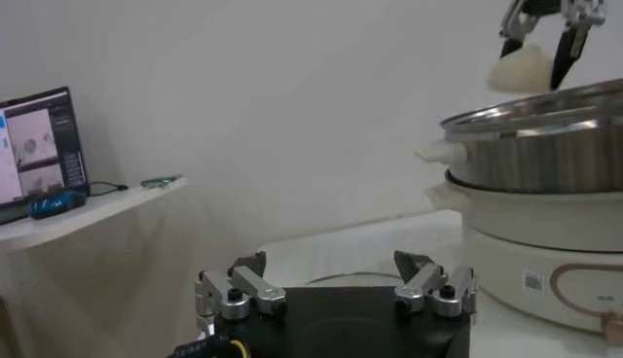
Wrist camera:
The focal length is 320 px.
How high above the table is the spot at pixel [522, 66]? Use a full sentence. Measured up from the table, the spot at pixel [522, 66] is at 26.8 centimetres.
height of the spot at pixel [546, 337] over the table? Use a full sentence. The spot at pixel [546, 337] is 0.0 centimetres above the table.
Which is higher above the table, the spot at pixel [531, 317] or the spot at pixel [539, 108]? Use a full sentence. The one that's higher is the spot at pixel [539, 108].
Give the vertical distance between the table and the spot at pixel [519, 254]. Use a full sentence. The spot at pixel [519, 254] is 7.9 centimetres above the table.
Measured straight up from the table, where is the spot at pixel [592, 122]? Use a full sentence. The spot at pixel [592, 122] is 20.8 centimetres above the table.
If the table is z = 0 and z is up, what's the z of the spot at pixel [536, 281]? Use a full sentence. Measured up from the table, the spot at pixel [536, 281] is at 5.5 centimetres.
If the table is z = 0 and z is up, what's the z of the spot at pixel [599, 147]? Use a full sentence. Measured up from the table, the spot at pixel [599, 147] is at 18.8 centimetres.
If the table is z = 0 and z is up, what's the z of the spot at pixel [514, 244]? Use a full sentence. Relative to the table, the height of the spot at pixel [514, 244] is 8.7 centimetres.
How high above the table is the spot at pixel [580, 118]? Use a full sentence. The spot at pixel [580, 118] is 21.3 centimetres above the table.
